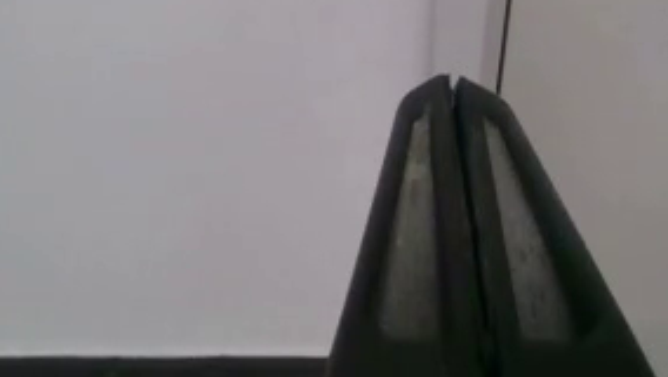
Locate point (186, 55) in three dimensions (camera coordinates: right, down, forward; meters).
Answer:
(-0.103, -0.094, 0.541)

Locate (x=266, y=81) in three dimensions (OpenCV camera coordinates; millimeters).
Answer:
(-48, -78, 553)

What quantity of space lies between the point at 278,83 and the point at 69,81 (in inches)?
5.86

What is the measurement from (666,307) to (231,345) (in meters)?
0.468

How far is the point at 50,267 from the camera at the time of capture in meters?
0.688

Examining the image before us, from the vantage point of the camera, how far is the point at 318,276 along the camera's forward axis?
2.282 ft

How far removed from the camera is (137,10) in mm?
518

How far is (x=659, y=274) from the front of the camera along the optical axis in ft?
1.211

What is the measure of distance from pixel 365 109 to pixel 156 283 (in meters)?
0.268

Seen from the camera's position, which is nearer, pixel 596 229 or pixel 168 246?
pixel 596 229

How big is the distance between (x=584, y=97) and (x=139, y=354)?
0.591 m

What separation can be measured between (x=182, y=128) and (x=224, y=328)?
0.240 m

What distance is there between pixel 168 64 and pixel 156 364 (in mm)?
344

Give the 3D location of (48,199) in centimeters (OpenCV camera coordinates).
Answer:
(-22.9, 0.7, 63.4)

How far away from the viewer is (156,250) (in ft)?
2.209

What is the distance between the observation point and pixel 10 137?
0.591 m

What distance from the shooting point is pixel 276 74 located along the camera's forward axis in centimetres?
54.8

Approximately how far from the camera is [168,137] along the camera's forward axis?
589 millimetres

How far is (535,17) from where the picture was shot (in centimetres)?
26.6
